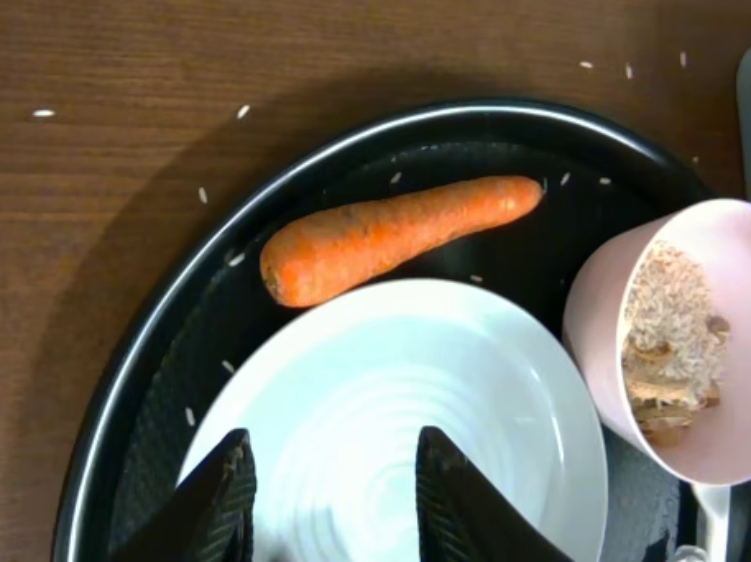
Along the tool axis, the pale grey plate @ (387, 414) sits beyond the tool tip by 10.2 cm.
Measured along the approach axis, the fingertips are short of the carrot by 11.1 cm.
Compared with the fingertips, the pale grey plate sits off to the side by 2.0 cm to the right.
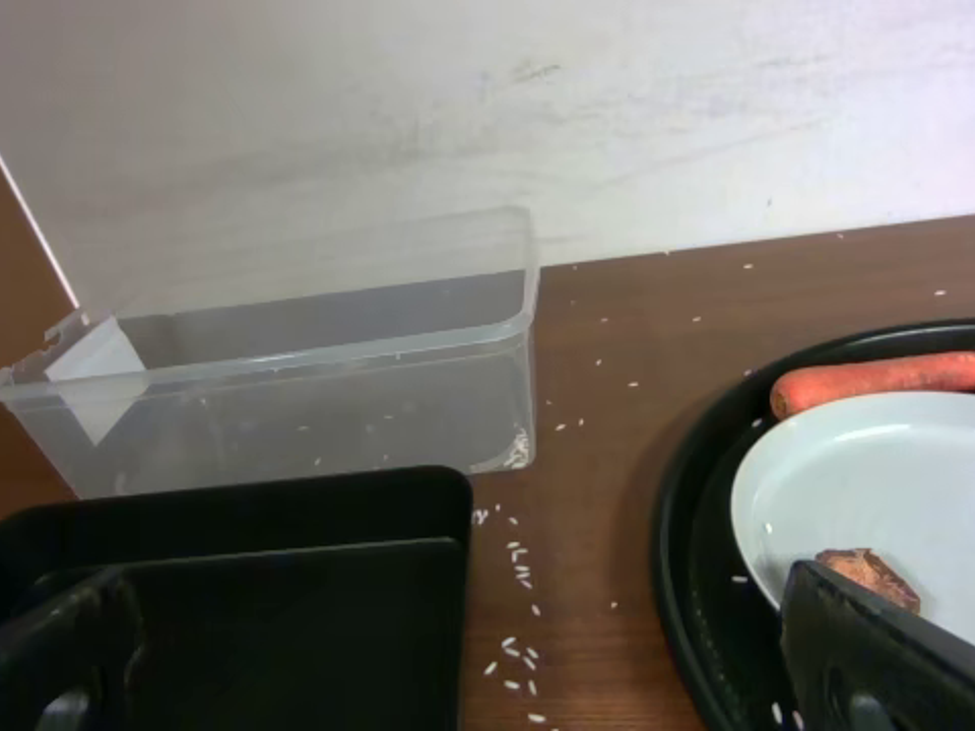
Along the tool axis, the plate @ (973, 498) sits beyond the tool tip by 16.6 cm.
Compared with the fingertips, the plate @ (973, 498) sits off to the side by 22.7 cm to the right.
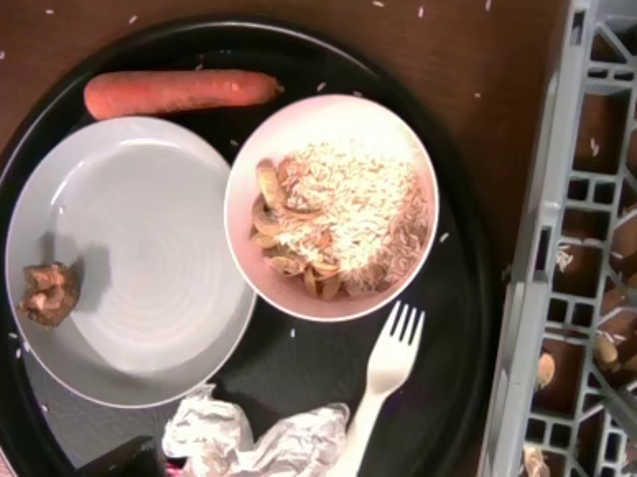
Along the tool axis, the white fork @ (371, 413) sits beyond the tool tip by 17.9 cm.
Compared with the fingertips, the white fork @ (371, 413) sits off to the side by 1.7 cm to the left.
